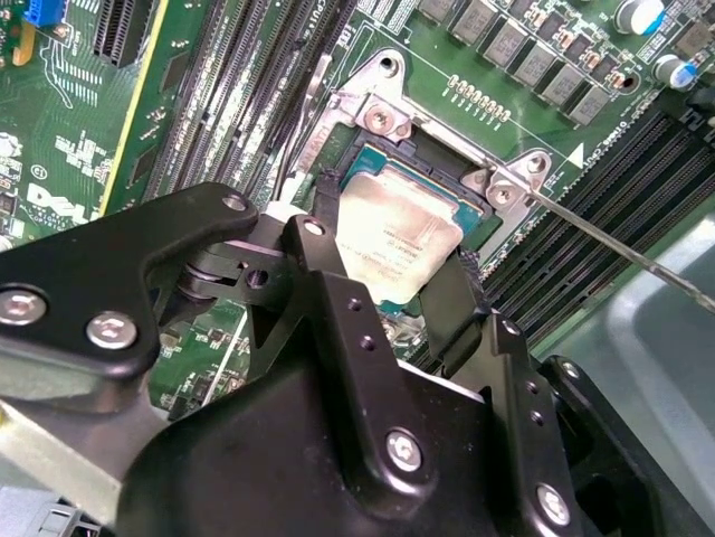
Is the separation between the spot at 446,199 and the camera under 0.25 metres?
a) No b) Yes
b) Yes
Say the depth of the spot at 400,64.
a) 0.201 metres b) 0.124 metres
b) 0.124 metres
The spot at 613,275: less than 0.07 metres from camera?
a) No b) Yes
a) No
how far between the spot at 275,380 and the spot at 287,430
0.009 metres
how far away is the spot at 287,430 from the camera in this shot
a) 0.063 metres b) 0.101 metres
a) 0.063 metres
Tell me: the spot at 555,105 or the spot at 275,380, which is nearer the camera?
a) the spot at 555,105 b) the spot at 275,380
b) the spot at 275,380
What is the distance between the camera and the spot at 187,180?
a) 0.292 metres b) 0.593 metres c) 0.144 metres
c) 0.144 metres
